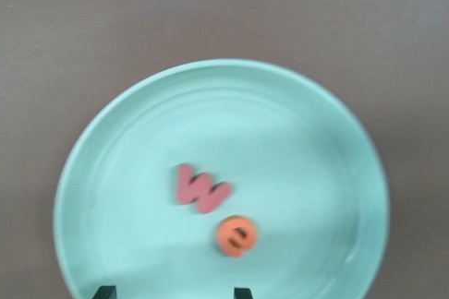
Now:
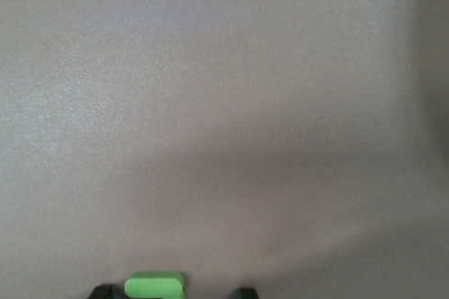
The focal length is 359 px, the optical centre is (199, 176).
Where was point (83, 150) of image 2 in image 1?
out of view
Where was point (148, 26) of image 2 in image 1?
out of view
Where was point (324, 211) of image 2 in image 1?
out of view
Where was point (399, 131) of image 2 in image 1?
[36, 267]
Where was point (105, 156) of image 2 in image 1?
out of view
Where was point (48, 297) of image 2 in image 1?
out of view
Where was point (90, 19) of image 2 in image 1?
out of view
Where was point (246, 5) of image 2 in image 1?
out of view
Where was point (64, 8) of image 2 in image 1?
out of view
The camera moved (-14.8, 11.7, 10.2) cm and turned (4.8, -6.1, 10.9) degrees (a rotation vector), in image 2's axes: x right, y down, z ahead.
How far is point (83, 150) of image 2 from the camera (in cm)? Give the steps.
Match in image 1: out of view, so can't triangulate
Estimated depth ≈ 14.7 cm
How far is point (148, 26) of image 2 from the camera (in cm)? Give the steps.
Match in image 1: out of view, so can't triangulate
Estimated depth ≈ 14.0 cm
